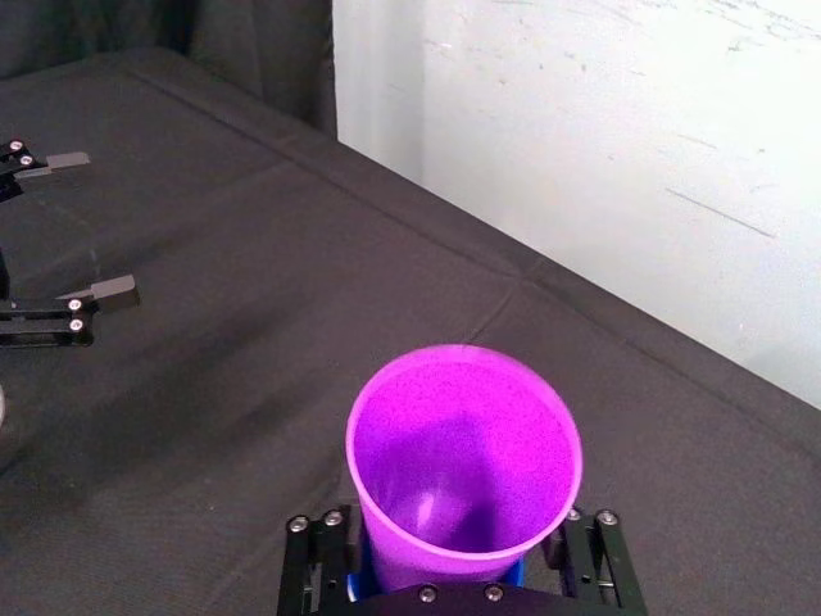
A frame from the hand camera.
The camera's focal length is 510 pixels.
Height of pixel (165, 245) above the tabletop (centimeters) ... 0.0
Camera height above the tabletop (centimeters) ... 28.4
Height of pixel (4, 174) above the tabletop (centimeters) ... 13.0
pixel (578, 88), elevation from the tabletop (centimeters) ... 2.1
